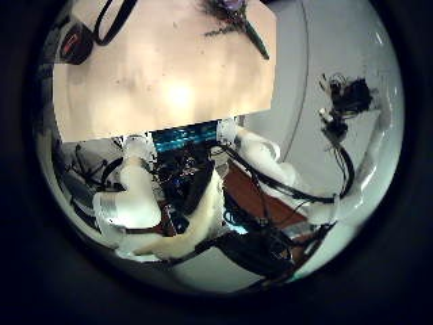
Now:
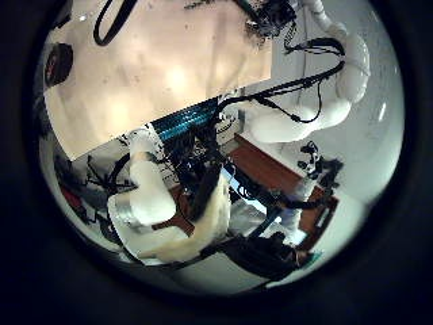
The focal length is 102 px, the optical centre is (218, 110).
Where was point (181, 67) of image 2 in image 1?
[191, 87]
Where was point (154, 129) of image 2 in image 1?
[152, 139]
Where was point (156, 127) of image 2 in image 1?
[154, 138]
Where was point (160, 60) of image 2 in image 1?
[173, 76]
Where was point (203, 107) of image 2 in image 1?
[203, 128]
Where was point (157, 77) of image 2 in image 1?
[167, 92]
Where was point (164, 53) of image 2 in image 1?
[178, 71]
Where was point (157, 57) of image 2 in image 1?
[171, 73]
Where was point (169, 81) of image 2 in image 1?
[177, 98]
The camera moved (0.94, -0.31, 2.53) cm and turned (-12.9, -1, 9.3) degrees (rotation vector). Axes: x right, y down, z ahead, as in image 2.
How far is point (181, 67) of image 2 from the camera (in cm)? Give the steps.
Same point in image 1: (191, 87)
Lens distortion: small
Corrected for the turn = (191, 87) rotated by (12.9, 1, -9.3) degrees = (185, 66)
Shift in x = 185 − 181 = 4 px, too small to triangulate
Depth ≈ 32.3 cm
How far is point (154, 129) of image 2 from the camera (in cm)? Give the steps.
Same point in image 1: (152, 139)
Lens distortion: too large to triangulate
Depth ≈ 38.0 cm
